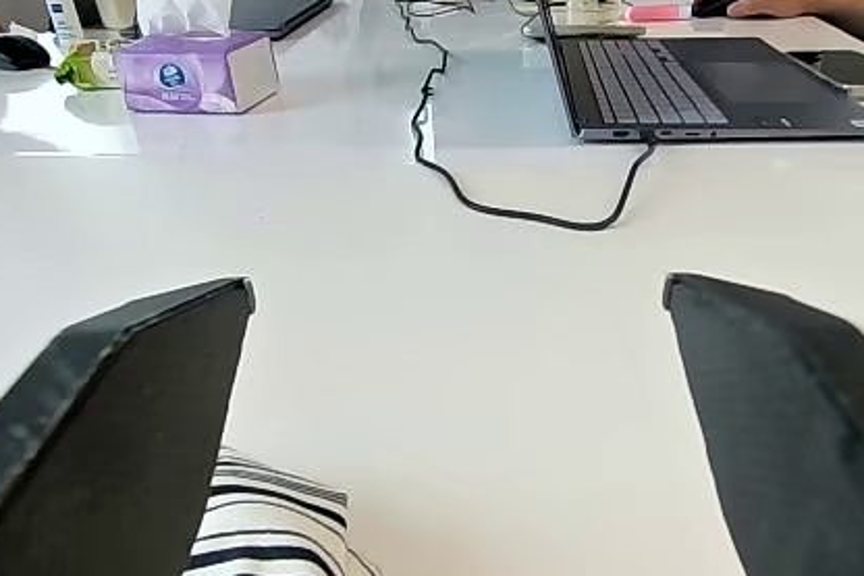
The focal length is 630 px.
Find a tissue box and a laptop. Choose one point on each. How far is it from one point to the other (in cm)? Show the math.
Tissue box: at (171, 71), depth: about 61.6 cm
Laptop: at (721, 86), depth: about 63.8 cm
Gap in the image plane: about 54.6 cm
Depth gap = 63.8 - 61.6 = 2.2 cm
Straight-line distance = sqrt(gap in the image plane^2 + depth gap^2) = sqrt(54.6^2 + 2.2^2) = 54.6 cm
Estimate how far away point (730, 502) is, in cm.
8.3
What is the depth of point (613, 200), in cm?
44.2
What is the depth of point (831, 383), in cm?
6.3
